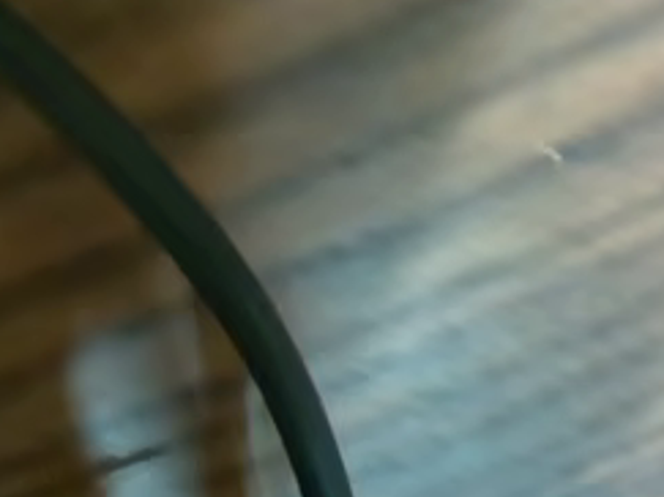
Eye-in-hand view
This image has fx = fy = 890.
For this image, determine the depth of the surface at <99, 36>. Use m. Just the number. 0.068
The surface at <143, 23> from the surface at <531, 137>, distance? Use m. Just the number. 0.036
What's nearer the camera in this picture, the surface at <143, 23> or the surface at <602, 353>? surface at <143, 23>
